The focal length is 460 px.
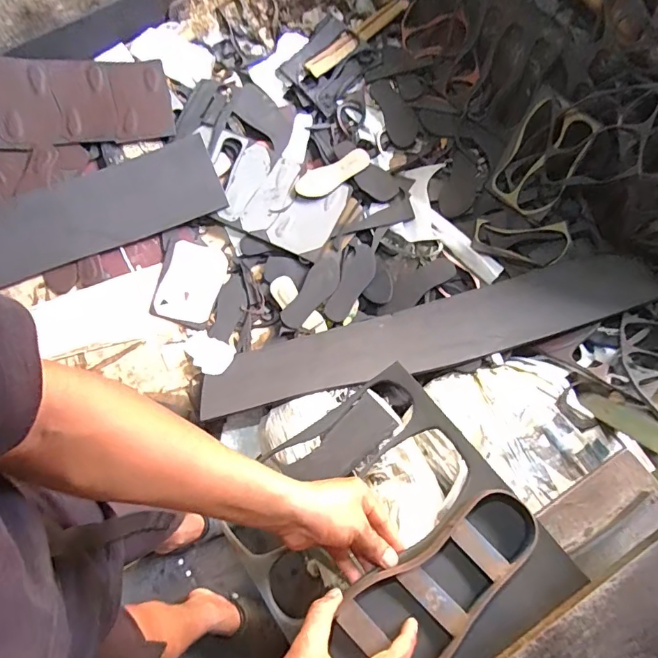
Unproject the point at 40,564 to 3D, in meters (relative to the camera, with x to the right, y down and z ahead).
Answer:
(-0.201, 0.165, 0.319)

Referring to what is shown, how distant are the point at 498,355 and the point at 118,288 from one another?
106.6cm

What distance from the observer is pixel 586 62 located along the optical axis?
3.578 ft

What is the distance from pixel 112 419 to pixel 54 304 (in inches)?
46.26

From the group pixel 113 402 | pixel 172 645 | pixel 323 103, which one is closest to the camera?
pixel 113 402

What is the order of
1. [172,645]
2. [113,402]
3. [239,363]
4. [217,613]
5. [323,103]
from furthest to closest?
1. [323,103]
2. [239,363]
3. [217,613]
4. [172,645]
5. [113,402]

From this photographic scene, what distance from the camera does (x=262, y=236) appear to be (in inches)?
53.72

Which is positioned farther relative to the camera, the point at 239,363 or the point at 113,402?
the point at 239,363

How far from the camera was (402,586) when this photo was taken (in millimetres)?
438

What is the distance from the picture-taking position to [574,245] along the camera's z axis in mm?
1184

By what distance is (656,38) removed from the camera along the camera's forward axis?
3.141 ft

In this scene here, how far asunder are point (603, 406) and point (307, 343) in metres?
0.728

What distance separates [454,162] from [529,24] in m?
0.378

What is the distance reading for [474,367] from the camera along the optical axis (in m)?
1.109

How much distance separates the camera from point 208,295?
1346 millimetres

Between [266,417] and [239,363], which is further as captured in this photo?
[239,363]

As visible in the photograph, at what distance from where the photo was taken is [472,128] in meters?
1.333

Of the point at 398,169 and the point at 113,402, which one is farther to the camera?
the point at 398,169

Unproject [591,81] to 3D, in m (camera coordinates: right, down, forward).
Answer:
(0.623, -0.588, 1.089)

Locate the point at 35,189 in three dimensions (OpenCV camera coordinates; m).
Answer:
(-0.926, -0.438, 1.447)

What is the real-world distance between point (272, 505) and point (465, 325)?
87.1 centimetres

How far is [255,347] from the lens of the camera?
51.70 inches

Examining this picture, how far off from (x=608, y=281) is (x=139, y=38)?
1570mm
